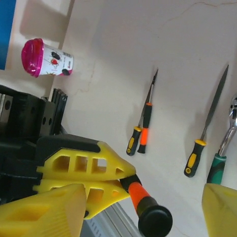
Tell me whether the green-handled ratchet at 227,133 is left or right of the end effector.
right
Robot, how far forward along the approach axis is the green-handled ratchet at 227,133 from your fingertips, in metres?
0.165
